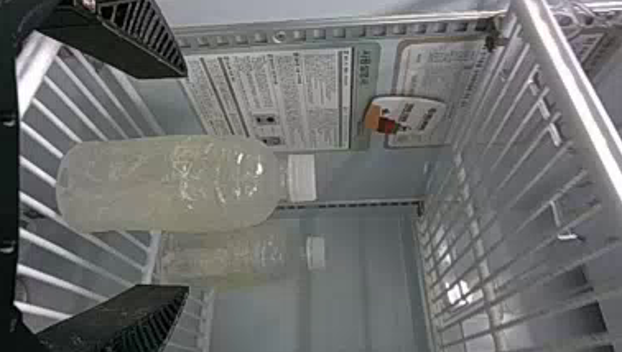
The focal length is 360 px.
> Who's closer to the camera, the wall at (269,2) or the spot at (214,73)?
The wall at (269,2).
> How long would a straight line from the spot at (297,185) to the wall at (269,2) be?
121 mm.
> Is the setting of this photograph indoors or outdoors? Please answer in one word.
Indoors
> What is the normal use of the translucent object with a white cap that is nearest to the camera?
It is normally used to hold a liquid, such as a drink.
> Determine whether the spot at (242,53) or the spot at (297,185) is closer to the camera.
The spot at (297,185).
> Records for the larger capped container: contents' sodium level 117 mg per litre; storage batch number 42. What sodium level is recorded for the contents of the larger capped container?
The recorded sodium level is 117 mg per litre.
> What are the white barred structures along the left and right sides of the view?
Wire racks
